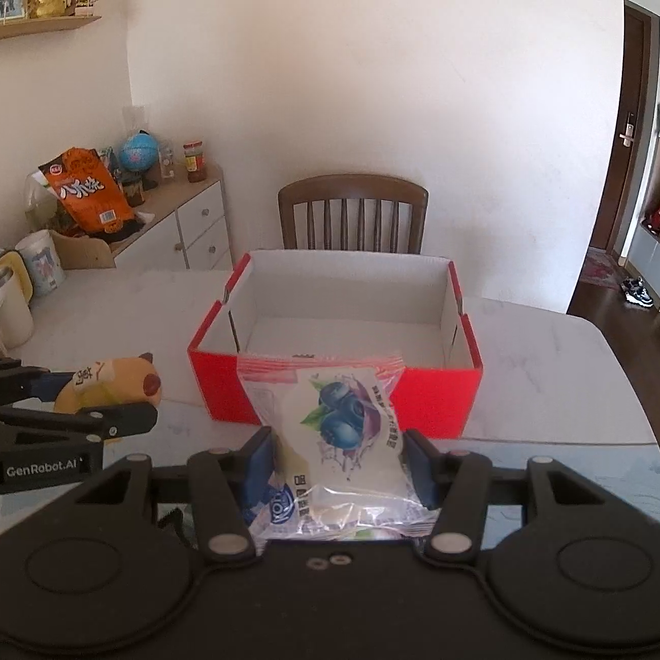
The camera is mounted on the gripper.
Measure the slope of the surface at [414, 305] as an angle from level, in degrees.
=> 89
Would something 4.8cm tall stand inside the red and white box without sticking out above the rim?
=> yes
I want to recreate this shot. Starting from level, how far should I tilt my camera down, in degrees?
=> 39
